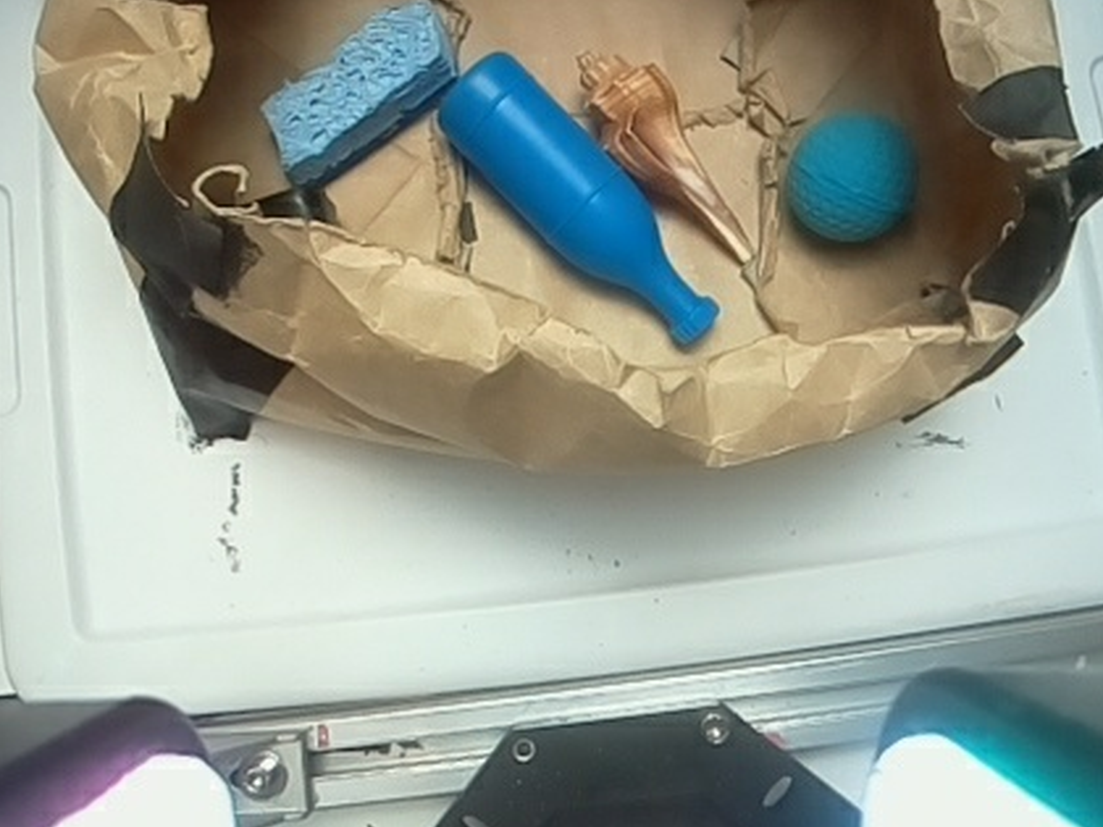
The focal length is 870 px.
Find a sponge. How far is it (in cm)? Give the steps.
Position in the image: (363, 90)
Edge pixels: (279, 157), (445, 27)
Span in the image = sqrt((445 - 279)^2 + (157 - 27)^2) = 211 px
Actual span ≈ 6.7 cm
Distance from the camera = focal length * actual span / span in the image = 870 * 6.7 / 211 = 27.6 cm
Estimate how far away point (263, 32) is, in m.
0.298
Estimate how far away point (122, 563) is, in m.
0.290
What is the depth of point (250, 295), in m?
0.187
